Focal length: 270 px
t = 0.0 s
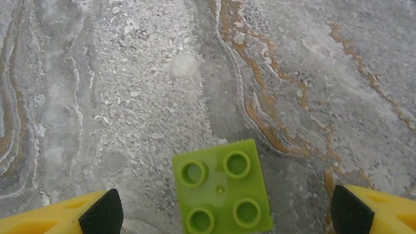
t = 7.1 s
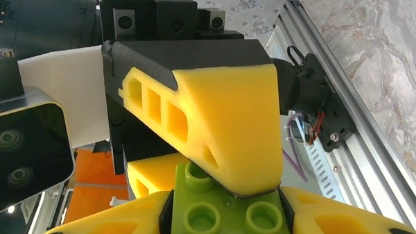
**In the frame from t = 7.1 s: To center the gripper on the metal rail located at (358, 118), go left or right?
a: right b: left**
a

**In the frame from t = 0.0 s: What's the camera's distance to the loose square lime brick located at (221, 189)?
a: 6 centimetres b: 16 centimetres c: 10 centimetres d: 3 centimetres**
c

